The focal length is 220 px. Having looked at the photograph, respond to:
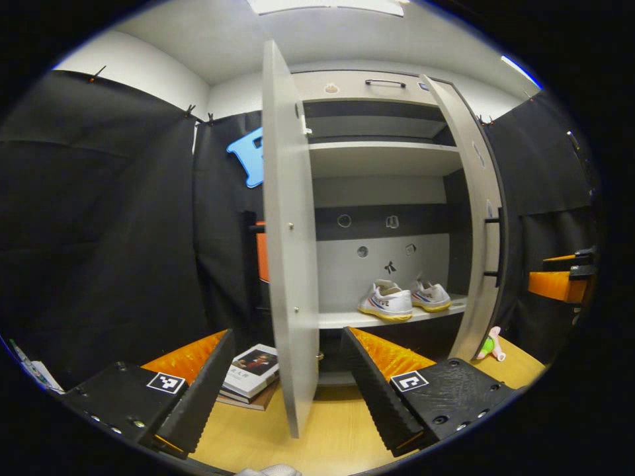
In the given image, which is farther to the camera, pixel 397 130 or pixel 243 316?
pixel 243 316

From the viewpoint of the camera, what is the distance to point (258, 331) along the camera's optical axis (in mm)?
917

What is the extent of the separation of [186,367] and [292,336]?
0.386 ft

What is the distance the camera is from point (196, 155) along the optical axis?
2.857 ft

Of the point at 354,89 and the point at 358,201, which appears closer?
the point at 354,89

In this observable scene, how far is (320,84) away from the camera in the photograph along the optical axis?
0.390 meters

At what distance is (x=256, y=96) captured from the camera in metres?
1.163

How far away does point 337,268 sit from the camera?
0.685 m

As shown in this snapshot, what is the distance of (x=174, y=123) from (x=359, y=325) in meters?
1.133

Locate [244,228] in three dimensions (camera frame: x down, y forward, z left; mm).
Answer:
(-50, 900, 325)

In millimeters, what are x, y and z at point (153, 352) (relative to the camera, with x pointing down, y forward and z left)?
(510, 511, 615)

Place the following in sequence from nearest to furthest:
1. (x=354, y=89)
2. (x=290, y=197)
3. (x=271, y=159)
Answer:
1. (x=271, y=159)
2. (x=290, y=197)
3. (x=354, y=89)

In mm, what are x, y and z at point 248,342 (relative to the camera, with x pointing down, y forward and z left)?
(611, 921, 341)

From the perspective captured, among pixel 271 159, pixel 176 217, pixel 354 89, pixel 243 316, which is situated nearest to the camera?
pixel 271 159

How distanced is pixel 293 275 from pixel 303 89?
0.488 m

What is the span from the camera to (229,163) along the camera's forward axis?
90.2 cm

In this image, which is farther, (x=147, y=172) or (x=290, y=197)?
(x=147, y=172)

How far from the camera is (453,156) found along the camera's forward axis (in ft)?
1.403

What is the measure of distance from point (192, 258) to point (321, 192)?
0.651 m

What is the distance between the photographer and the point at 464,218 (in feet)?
1.786

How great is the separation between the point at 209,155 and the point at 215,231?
44.4cm

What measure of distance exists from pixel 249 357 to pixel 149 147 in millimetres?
996

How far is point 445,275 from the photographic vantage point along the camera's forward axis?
671 mm
